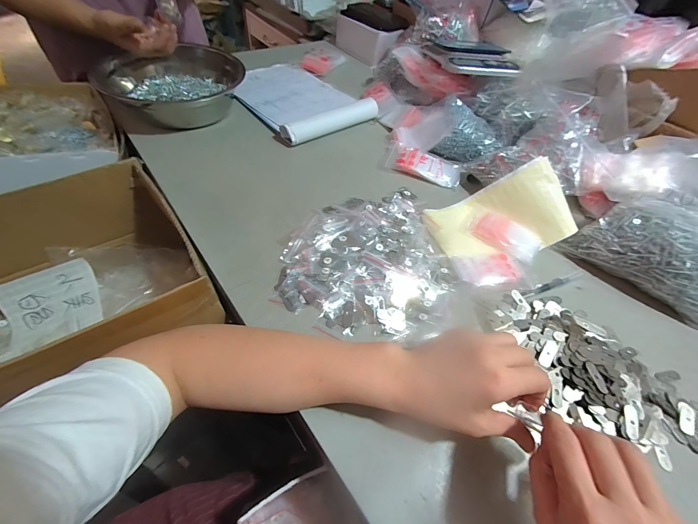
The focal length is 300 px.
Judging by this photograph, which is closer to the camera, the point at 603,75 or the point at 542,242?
the point at 542,242

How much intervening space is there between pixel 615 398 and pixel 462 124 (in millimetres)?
465

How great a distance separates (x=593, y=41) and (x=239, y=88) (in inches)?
25.51

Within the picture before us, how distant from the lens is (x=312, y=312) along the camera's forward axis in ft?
1.178

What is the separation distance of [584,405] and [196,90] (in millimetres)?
776

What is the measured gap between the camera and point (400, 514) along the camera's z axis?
263mm

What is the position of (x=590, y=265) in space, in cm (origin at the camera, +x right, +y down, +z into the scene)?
(36.9, 0.5, 45.6)

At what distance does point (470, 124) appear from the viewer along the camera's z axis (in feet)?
1.805

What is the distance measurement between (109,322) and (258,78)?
0.642 meters

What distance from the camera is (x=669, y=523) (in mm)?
179

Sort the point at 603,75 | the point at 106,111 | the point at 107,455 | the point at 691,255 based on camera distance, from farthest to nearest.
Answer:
the point at 106,111 > the point at 603,75 > the point at 691,255 > the point at 107,455

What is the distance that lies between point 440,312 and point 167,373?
0.294m

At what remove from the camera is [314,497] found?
36.1cm

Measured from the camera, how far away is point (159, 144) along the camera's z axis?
51.7 centimetres

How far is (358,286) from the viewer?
37.6cm

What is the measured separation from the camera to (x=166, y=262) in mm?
518

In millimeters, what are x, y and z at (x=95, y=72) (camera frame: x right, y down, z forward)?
(-418, -311, 492)

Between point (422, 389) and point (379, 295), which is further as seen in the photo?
point (379, 295)

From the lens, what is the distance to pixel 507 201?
0.473 metres

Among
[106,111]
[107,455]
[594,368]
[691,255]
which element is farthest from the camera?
[106,111]

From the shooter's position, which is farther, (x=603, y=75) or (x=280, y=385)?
(x=603, y=75)

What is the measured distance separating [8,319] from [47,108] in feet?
1.366

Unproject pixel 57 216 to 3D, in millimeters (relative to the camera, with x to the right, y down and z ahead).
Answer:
(-419, -66, 429)
